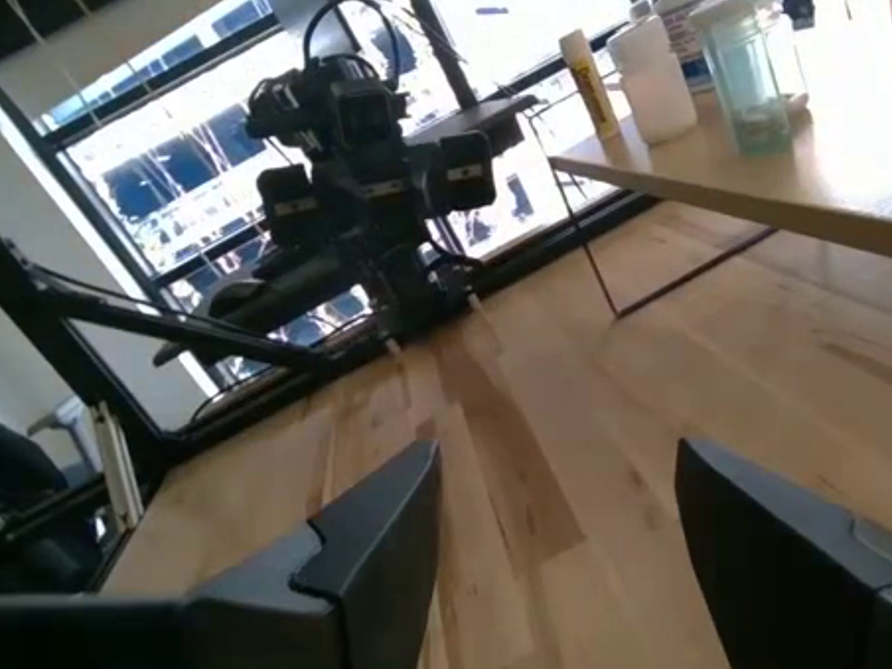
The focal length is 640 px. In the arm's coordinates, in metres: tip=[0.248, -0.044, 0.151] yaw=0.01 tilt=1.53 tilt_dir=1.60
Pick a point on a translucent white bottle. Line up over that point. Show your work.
Translucent white bottle: pixel (642, 54)
Where the gripper would land: below the image
Offset right in the image ≈ 0.086 m
Offset up in the image ≈ 0.279 m
Image right, in the arm's axes = (cos(yaw), sin(yaw)) = (cos(0.01), sin(0.01)) = (1.000, 0.010)
Image up, in the arm's axes = (-sin(yaw), cos(yaw)) = (-0.010, 1.000)
Move = offset right × image right + offset up × image up = 0.086 × (1.000, 0.010) + 0.279 × (-0.010, 1.000) = (0.083, 0.280) m
Goal = tip + move = (0.248, -0.044) + (0.083, 0.280) = (0.331, 0.236) m
Length of the move = √(0.083² + 0.280²) = 0.292 m
Lined up before the move (within 0.02 m)? 0.292 ≥ 0.02, so no
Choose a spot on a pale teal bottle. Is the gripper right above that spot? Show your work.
Pale teal bottle: pixel (743, 60)
Where the gripper would land: below the image
Offset right in the image ≈ 0.103 m
Offset up in the image ≈ 0.182 m
Image right, in the arm's axes = (cos(yaw), sin(yaw)) = (cos(0.01), sin(0.01)) = (1.000, 0.010)
Image up, in the arm's axes = (-sin(yaw), cos(yaw)) = (-0.010, 1.000)
Move = offset right × image right + offset up × image up = 0.103 × (1.000, 0.010) + 0.182 × (-0.010, 1.000) = (0.101, 0.183) m
Goal = tip + move = (0.248, -0.044) + (0.101, 0.183) = (0.349, 0.139) m
Length of the move = √(0.101² + 0.183²) = 0.209 m
Lined up (within 0.02 m)? 0.209 ≥ 0.02, so no
